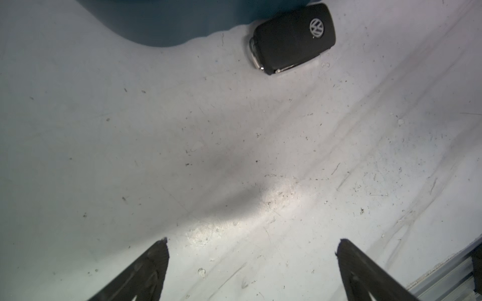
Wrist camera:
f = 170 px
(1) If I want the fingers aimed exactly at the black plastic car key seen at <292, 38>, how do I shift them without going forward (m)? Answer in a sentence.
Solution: Shift 0.033 m to the right and 0.100 m up.
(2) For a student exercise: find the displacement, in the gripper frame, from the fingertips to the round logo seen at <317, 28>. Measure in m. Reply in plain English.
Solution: 0.052 m to the right, 0.106 m up and 0.083 m forward from the fingertips.
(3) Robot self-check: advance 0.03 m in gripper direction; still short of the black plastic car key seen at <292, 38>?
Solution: Yep.
